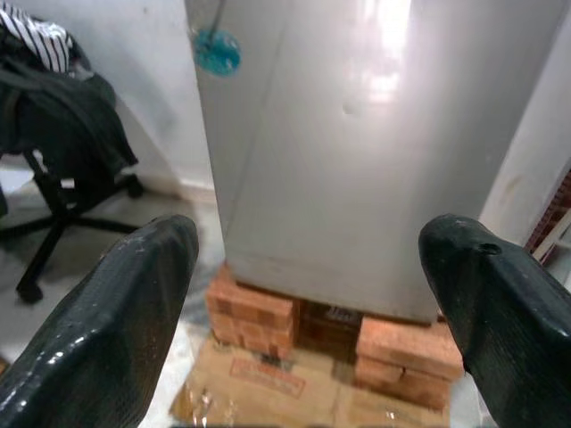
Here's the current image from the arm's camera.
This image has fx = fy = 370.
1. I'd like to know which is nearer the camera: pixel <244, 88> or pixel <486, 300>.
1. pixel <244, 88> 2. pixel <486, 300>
2
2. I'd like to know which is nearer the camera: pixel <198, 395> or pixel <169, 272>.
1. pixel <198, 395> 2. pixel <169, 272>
2
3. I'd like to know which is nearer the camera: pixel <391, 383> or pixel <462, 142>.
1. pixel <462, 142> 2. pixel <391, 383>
1
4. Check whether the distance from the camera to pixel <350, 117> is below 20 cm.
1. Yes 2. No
2
